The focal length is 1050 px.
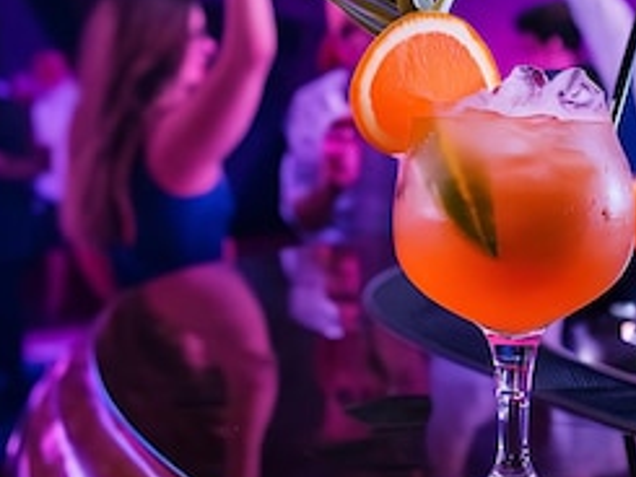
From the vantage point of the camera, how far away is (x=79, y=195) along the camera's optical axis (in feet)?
17.2

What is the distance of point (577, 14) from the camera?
4.48m

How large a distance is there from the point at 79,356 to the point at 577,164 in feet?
3.09

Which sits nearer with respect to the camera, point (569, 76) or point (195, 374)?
point (569, 76)

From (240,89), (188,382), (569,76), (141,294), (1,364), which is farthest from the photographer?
(1,364)

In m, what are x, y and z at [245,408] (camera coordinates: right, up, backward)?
(-0.07, -0.17, -1.06)

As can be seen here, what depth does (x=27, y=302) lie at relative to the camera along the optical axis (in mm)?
6775

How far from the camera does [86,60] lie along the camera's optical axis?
4.94m

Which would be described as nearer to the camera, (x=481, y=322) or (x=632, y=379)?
(x=481, y=322)

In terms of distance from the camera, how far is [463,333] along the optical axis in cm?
146

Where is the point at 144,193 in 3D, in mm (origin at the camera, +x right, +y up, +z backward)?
(-702, 191, -4550)

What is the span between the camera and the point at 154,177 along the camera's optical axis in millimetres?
4471

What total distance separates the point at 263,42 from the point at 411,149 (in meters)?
3.09

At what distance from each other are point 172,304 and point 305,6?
231 inches

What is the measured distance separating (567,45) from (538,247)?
3.03 m

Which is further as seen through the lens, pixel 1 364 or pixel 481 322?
pixel 1 364

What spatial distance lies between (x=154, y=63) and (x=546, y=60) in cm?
184

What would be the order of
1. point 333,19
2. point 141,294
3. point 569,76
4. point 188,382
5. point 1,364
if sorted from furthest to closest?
point 1,364 → point 333,19 → point 141,294 → point 188,382 → point 569,76

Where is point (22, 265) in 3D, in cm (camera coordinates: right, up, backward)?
(-159, -15, -617)

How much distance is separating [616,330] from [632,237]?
876 mm

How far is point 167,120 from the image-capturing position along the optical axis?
4.38 metres

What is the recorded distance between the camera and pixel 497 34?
6679 mm

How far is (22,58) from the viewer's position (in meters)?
6.74
